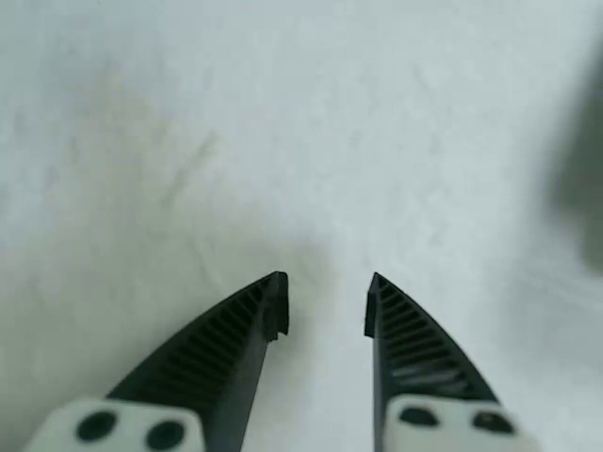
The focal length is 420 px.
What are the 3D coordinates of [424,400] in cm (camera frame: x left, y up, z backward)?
(-2.1, -3.2, -7.9)

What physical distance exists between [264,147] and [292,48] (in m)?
0.044

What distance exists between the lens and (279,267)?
0.152m

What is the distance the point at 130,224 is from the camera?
15.2 centimetres

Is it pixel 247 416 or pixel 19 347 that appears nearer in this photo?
pixel 247 416

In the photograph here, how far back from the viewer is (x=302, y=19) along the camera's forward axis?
6.89 inches

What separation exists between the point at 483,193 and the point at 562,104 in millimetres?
53

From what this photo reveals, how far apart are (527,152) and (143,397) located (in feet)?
0.518

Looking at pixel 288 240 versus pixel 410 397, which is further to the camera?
pixel 288 240

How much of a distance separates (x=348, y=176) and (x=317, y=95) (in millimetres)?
35

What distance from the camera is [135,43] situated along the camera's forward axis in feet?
0.551

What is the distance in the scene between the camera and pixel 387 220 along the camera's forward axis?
6.22 inches

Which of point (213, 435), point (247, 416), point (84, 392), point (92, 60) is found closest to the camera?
point (213, 435)

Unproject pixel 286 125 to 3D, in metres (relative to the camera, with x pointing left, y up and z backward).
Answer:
(0.009, 0.039, -0.164)

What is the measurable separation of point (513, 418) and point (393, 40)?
0.488ft

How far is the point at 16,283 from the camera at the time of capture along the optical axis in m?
0.145

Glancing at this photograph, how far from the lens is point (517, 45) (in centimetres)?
17.8

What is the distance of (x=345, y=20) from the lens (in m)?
0.176

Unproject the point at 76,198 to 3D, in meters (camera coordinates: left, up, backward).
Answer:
(0.084, 0.010, -0.153)

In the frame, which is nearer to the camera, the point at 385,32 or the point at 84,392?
the point at 84,392

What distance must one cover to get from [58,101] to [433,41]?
5.89 inches

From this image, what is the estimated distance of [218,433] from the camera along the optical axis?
0.080 m

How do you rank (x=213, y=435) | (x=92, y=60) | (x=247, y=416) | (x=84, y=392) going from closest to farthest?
(x=213, y=435)
(x=247, y=416)
(x=84, y=392)
(x=92, y=60)
